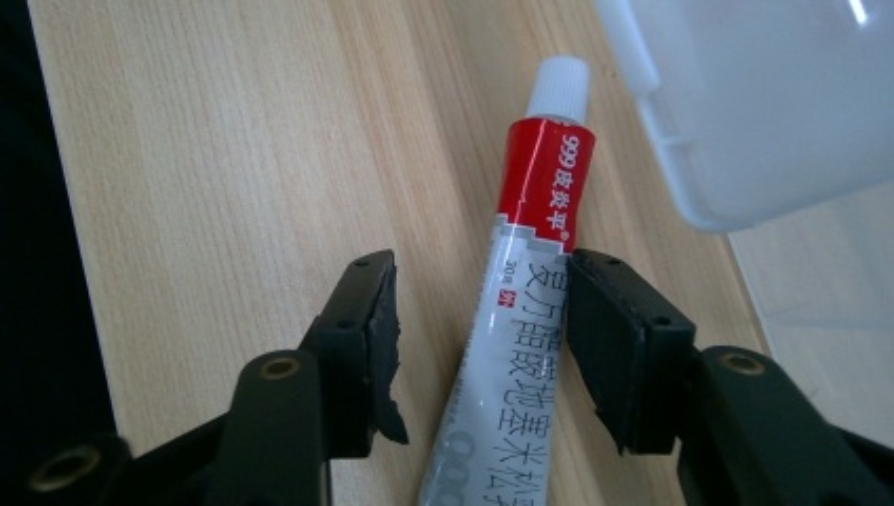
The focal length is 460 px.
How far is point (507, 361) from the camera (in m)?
0.10
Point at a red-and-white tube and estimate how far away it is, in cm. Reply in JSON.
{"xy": [488, 469], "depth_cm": 10.2}
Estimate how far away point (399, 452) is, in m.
0.12
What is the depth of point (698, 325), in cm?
12.0
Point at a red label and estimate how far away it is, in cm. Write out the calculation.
Location: (551, 144)
Endpoints: (533, 225), (555, 120)
Apparent size = sqrt((555 - 533)^2 + (225 - 120)^2) = 107 px
Physical size: about 2.5 cm
Depth = focal length * physical size / apparent size = 460 * 2.5 / 107 = 10.7 cm
